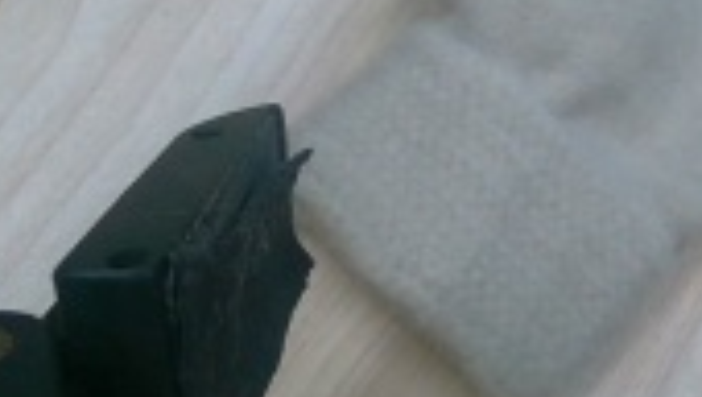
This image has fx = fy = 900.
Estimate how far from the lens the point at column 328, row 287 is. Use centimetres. about 18.8 centimetres
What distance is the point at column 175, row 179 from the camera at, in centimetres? about 9.4 centimetres
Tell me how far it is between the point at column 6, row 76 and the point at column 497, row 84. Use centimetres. about 10.4 centimetres
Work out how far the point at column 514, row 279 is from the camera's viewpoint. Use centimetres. about 17.3 centimetres
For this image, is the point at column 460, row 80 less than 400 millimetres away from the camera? yes
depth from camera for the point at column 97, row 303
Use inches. about 3.0 inches
